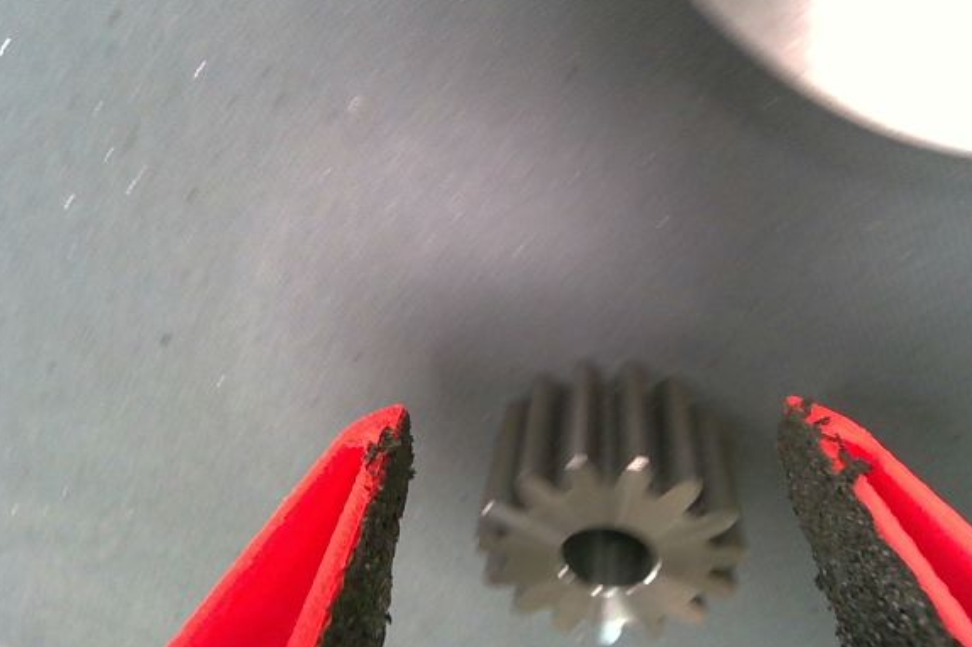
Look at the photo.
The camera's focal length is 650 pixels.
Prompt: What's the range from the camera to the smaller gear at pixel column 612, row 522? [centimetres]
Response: 9.6 centimetres

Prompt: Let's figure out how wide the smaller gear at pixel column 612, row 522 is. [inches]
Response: 1.5 inches

